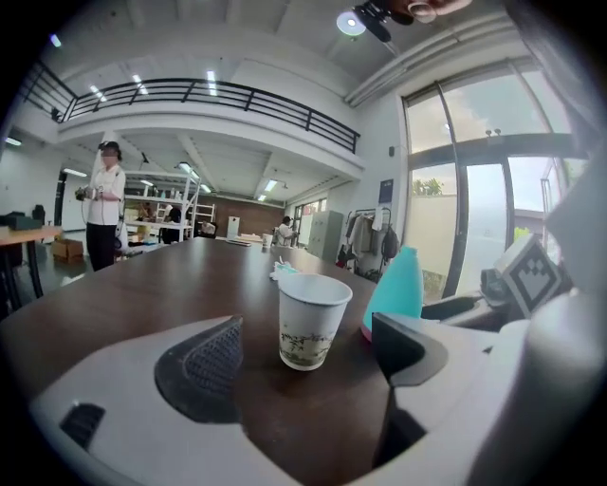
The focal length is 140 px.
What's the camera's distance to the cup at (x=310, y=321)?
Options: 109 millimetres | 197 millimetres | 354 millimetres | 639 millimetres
109 millimetres
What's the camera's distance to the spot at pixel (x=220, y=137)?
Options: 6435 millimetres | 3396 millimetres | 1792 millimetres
1792 millimetres
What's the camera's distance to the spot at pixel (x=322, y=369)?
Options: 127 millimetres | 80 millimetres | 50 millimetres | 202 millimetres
127 millimetres
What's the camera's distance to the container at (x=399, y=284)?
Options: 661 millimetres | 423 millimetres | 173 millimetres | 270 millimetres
173 millimetres
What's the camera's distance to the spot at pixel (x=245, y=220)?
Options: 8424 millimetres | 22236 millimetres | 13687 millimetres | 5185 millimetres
5185 millimetres
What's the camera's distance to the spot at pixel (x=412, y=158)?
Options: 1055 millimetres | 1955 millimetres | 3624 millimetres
1955 millimetres
